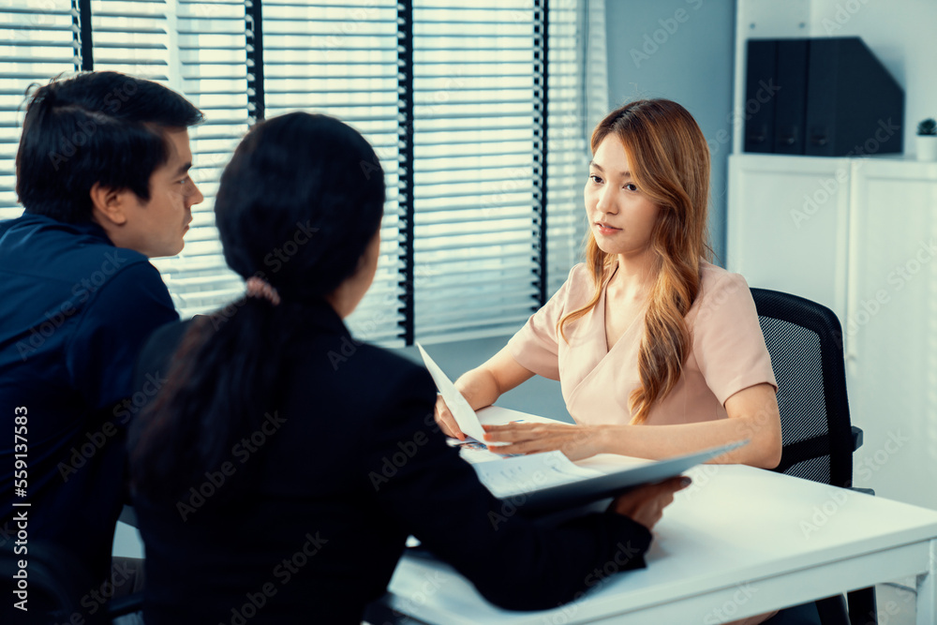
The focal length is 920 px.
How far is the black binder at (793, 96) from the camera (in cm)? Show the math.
Edges: (793, 39), (789, 154)
Real size ≈ 39.4 cm
Size in the image = √((793 - 789)² + (154 - 39)²) = 115 px
Distance = focal length × real size / size in the image = 920 × 39.4 / 115 = 315.2 cm
